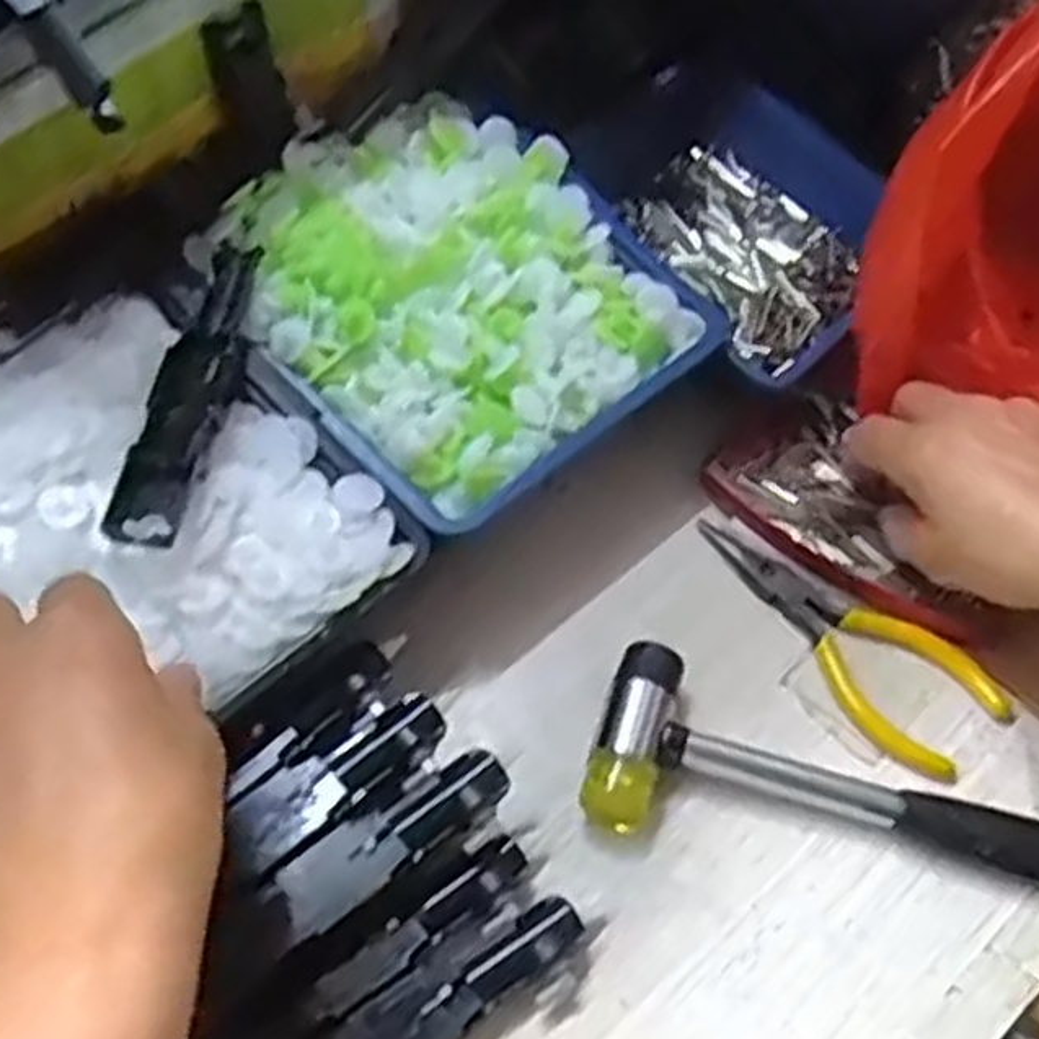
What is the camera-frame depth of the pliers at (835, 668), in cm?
43.2
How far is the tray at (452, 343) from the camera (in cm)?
42.7
